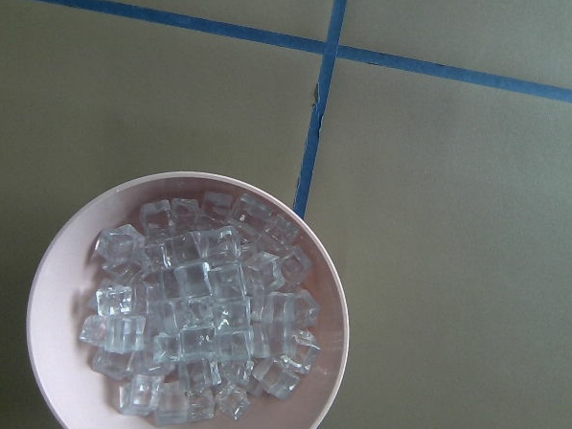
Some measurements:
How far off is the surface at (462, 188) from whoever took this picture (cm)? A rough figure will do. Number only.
37
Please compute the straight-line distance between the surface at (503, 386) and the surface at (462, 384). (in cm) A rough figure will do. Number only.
4
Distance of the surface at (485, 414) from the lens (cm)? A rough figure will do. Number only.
38
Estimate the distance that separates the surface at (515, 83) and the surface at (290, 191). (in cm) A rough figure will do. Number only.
20
